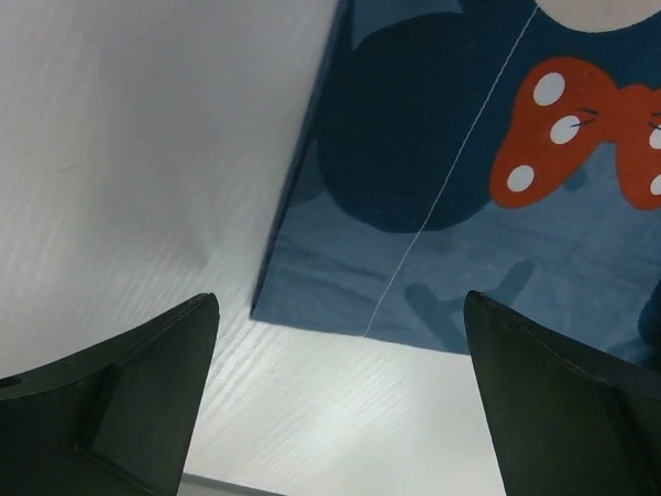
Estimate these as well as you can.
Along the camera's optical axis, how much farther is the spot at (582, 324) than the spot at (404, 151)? 2.3 inches
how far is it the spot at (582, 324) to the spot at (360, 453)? 5.6 inches
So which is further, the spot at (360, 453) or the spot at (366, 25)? The spot at (360, 453)
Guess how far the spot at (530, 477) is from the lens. 3.8 inches
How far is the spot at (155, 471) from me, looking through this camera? 4.0 inches
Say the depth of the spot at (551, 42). 4.6 inches
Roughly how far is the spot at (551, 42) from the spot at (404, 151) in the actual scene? 2.0 inches
